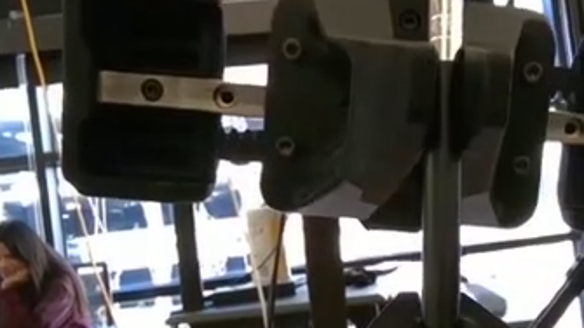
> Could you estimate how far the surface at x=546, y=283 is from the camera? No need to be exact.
3.29 metres
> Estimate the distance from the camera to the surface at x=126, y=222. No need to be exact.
3.27 metres
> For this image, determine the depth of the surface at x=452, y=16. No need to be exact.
0.10 metres
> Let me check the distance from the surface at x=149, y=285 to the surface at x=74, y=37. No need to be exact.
3.22 metres
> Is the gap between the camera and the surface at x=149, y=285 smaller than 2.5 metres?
No
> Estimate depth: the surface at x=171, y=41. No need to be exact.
0.17 metres
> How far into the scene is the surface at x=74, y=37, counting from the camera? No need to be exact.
0.16 metres
